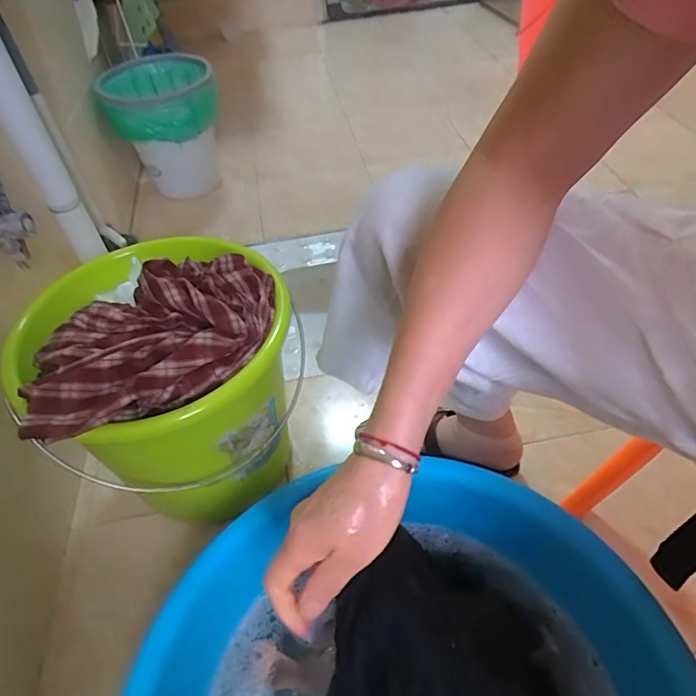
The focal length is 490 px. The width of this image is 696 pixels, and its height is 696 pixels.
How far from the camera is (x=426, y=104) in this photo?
152.8cm

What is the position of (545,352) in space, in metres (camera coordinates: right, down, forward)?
(0.155, 0.004, 0.388)

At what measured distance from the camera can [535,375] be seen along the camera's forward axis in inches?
17.78

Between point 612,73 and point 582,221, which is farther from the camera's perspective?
point 582,221

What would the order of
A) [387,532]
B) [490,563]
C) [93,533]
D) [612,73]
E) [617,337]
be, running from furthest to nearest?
1. [93,533]
2. [490,563]
3. [617,337]
4. [387,532]
5. [612,73]

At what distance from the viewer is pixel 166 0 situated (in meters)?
1.389

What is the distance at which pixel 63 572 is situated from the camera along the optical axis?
2.175 ft

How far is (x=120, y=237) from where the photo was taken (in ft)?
3.313

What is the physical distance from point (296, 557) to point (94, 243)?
30.27 inches

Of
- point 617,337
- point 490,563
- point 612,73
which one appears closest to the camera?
point 612,73

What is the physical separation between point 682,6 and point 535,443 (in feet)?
2.091

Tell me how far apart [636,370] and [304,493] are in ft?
1.169

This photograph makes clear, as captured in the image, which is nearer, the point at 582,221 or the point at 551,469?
the point at 582,221

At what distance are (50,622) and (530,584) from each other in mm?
594

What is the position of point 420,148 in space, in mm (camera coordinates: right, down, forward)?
(210, -579, 1427)

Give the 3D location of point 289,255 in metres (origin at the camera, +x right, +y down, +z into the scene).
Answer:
(-0.135, -0.213, 1.132)

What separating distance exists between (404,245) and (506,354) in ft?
0.466

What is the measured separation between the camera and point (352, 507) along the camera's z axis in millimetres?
309

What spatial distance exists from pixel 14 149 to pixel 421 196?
0.653m

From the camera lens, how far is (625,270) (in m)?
0.376

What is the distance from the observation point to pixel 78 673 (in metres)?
0.600

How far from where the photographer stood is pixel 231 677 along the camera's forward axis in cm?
52.5

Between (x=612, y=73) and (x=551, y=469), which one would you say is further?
(x=551, y=469)
